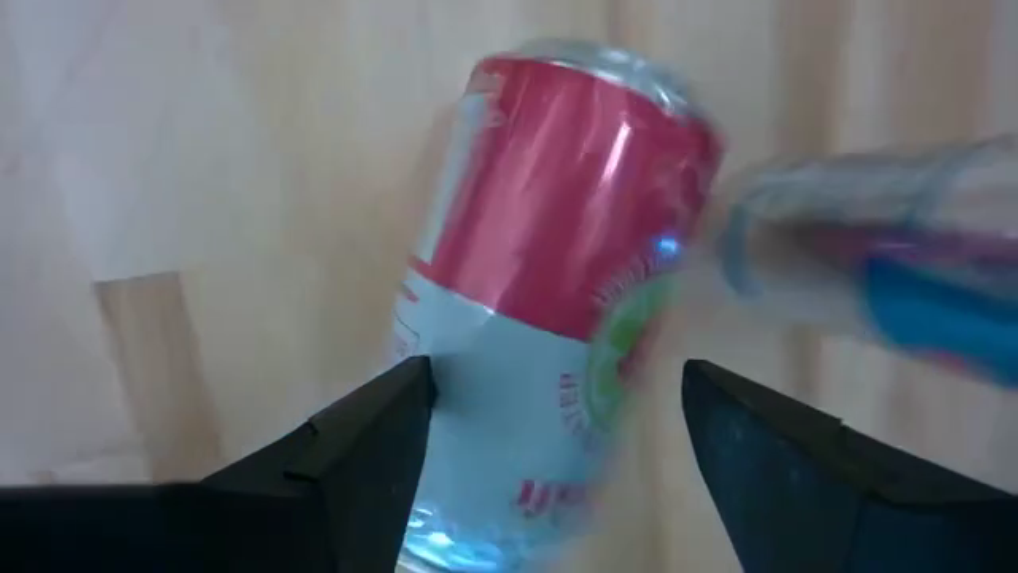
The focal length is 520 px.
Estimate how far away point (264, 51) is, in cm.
14.4
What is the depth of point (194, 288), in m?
0.152
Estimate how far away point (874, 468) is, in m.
0.062
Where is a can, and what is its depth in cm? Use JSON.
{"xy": [584, 153], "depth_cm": 9.3}
